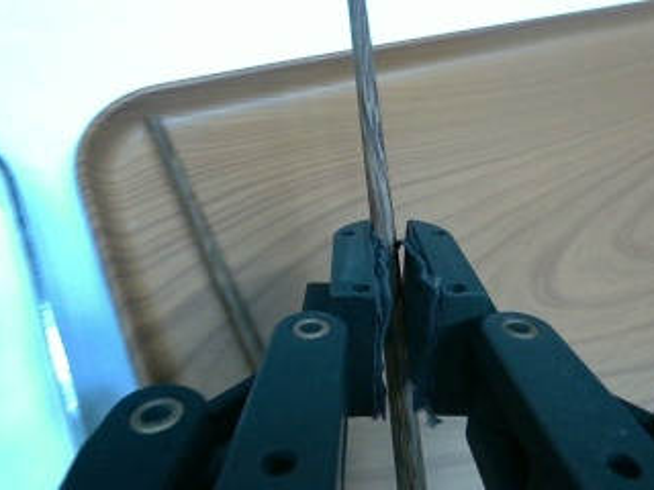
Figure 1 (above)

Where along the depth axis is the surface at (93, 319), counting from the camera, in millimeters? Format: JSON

{"answer_mm": 129}

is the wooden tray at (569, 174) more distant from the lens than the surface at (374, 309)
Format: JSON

{"answer": true}

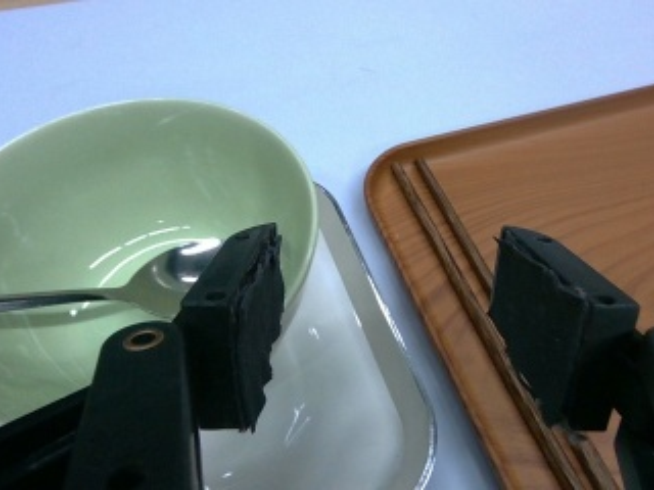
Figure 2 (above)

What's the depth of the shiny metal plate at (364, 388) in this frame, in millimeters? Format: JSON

{"answer_mm": 172}

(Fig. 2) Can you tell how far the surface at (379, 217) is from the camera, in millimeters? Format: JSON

{"answer_mm": 215}

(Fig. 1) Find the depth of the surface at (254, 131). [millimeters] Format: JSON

{"answer_mm": 171}

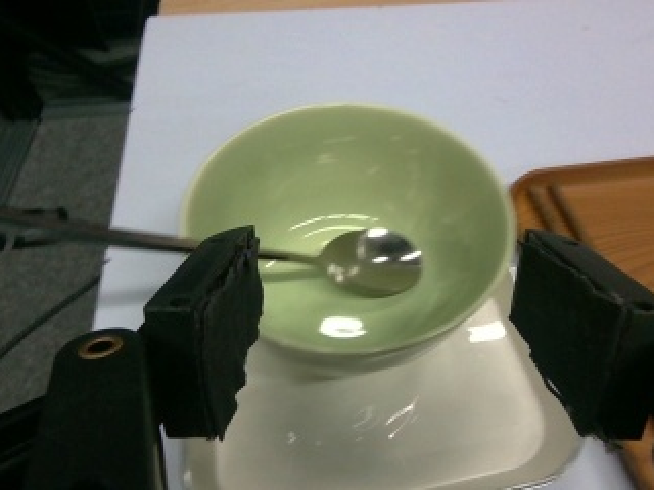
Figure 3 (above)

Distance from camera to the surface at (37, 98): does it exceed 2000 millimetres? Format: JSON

{"answer": false}

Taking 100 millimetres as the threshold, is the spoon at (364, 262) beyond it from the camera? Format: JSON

{"answer": true}

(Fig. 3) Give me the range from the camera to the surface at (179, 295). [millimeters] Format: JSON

{"answer_mm": 74}

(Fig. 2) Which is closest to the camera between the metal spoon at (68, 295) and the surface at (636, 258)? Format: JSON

{"answer": "metal spoon at (68, 295)"}

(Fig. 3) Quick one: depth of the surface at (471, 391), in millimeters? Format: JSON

{"answer_mm": 186}

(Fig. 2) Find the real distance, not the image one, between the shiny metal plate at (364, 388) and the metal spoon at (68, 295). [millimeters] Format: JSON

{"answer_mm": 110}

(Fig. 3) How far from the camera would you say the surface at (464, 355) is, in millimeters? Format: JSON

{"answer_mm": 196}

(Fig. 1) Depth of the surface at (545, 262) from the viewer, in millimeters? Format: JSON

{"answer_mm": 161}

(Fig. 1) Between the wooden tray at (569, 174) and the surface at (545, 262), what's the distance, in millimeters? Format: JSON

{"answer_mm": 51}

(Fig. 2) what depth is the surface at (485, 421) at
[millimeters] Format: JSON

{"answer_mm": 162}

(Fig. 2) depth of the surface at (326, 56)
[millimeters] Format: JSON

{"answer_mm": 300}

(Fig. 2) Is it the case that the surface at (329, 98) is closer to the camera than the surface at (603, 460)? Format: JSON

{"answer": false}

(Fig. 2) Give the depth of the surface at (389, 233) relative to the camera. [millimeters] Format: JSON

{"answer_mm": 209}

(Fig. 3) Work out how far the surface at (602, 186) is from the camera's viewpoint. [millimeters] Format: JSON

{"answer_mm": 256}

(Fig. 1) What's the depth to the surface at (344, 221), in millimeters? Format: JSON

{"answer_mm": 157}

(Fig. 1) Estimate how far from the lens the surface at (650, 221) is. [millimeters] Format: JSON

{"answer_mm": 180}

